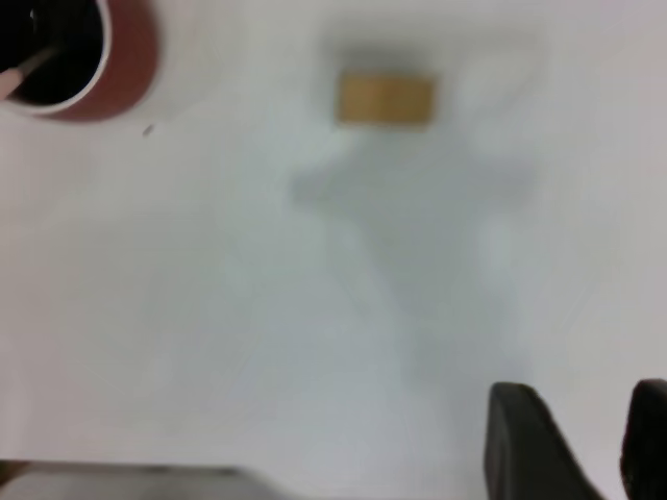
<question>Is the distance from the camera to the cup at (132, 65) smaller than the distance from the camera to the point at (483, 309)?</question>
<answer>yes</answer>
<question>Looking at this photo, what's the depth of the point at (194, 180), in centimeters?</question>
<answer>roughly 44.0 cm</answer>
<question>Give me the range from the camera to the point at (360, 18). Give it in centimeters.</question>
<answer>roughly 41.3 cm</answer>
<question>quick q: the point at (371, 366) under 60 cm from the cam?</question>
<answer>yes</answer>
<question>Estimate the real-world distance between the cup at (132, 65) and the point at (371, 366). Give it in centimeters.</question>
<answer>roughly 26.3 cm</answer>
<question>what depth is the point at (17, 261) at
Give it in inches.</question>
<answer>roughly 17.9 in</answer>
